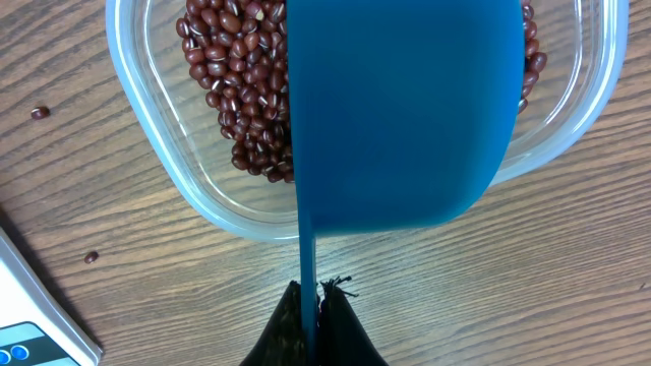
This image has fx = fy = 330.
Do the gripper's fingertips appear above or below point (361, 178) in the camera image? below
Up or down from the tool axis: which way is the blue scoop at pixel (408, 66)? up
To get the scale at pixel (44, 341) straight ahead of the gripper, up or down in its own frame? down
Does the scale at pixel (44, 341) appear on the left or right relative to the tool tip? left
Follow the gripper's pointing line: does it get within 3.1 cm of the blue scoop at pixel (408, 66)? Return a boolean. false
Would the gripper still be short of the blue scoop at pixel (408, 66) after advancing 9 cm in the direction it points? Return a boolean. false
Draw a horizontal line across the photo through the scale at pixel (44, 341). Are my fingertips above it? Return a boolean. true
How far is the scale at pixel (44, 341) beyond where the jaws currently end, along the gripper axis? 79 mm
